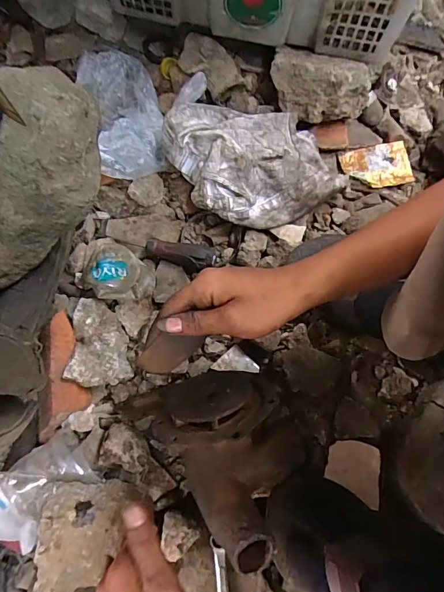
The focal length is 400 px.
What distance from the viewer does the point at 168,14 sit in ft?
1.871

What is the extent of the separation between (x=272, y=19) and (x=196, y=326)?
1.553 ft

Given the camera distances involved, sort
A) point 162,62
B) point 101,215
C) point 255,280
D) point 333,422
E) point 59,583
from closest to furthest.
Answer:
1. point 255,280
2. point 59,583
3. point 333,422
4. point 101,215
5. point 162,62

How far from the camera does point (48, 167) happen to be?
371mm

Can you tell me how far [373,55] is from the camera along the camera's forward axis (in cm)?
56.9

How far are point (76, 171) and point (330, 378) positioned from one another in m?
0.375

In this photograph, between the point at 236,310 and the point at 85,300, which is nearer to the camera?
the point at 236,310

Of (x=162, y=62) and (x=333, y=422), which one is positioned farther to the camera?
(x=162, y=62)

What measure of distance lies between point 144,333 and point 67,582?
26.3 centimetres

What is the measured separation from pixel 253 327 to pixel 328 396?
22.5cm

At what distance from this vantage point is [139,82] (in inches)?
23.48

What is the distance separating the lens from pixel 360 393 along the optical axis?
0.515m

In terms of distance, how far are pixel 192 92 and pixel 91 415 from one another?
473mm

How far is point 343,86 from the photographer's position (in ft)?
1.821

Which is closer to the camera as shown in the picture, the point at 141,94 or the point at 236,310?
the point at 236,310

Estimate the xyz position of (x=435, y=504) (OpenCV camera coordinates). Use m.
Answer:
(0.221, 0.215, 0.410)

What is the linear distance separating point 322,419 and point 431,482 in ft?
0.426

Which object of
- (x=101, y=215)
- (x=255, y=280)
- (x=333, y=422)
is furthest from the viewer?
(x=101, y=215)

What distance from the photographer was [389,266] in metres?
0.339

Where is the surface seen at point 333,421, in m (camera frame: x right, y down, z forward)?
(0.138, 0.156, 0.492)

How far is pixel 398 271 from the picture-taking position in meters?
0.342

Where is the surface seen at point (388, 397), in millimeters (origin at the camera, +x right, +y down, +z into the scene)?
(211, 128, 502)

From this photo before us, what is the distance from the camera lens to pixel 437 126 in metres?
0.608
